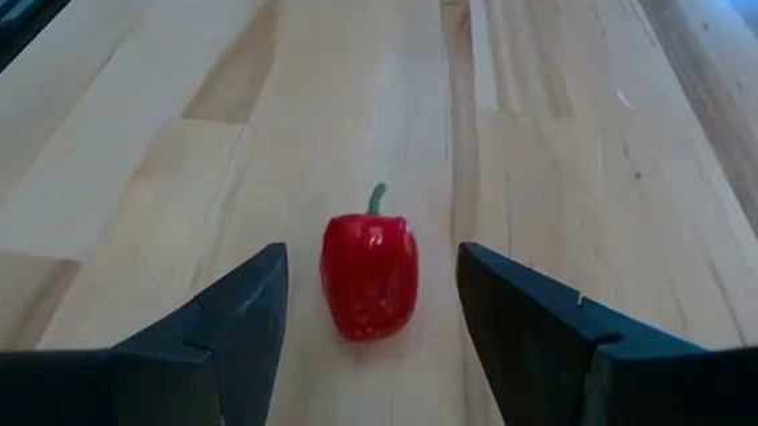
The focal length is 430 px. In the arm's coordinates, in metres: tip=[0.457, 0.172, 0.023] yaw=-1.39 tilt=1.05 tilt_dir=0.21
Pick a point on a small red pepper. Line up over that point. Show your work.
Small red pepper: pixel (371, 274)
Where the gripper would land: (380, 279)
Gap right in the image ≈ -0.002 m
Gap up in the image ≈ 0.001 m
Image right, in the arm's axes = (cos(yaw), sin(yaw)) = (cos(-1.39), sin(-1.39)) = (0.180, -0.984)
Image up, in the arm's axes = (-sin(yaw), cos(yaw)) = (0.984, 0.180)
Move = gap right × image right + gap up × image up = -0.002 × (0.180, -0.984) + 0.001 × (0.984, 0.180) = (0.001, 0.002) m
New position = tip + move = (0.457, 0.172) + (0.001, 0.002) = (0.458, 0.174) m
Length of the move = √(0.001² + 0.002²) = 0.002 m
Lined up to begin with (within 0.02 m)? 0.002 < 0.02, so yes
